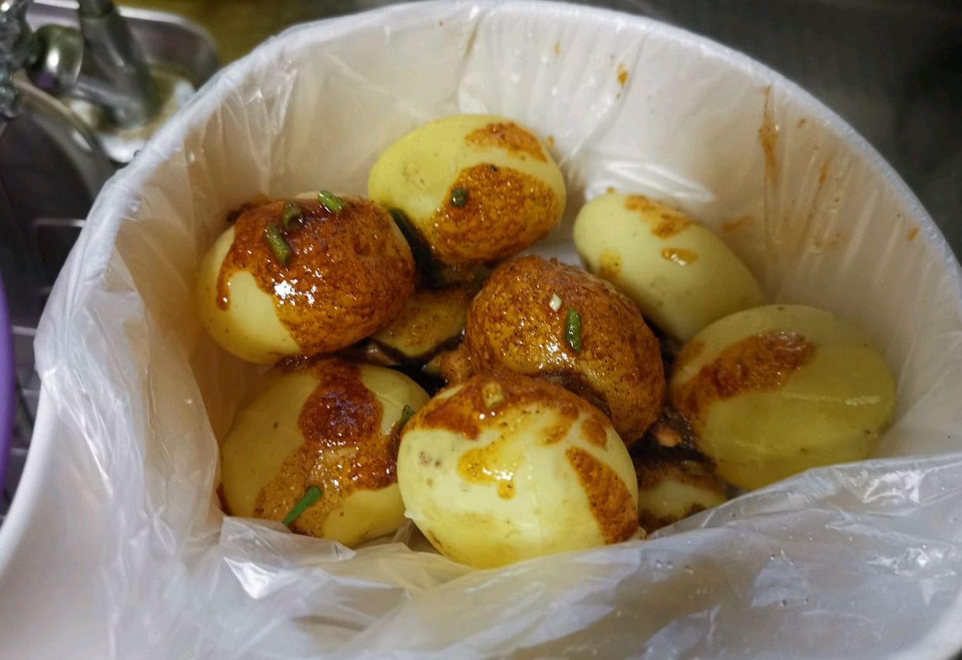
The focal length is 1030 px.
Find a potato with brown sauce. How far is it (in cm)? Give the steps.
Position in the image: (515, 471)
Edge pixels: (397, 456), (634, 489)
Apparent size = sqrt((634 - 397)^2 + (489 - 456)^2) = 239 px
True size: about 5.8 cm
Distance = focal length * true size / apparent size = 1030 * 5.8 / 239 = 25.0 cm
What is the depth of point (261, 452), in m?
0.28
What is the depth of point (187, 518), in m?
0.26
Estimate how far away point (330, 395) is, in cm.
28.8
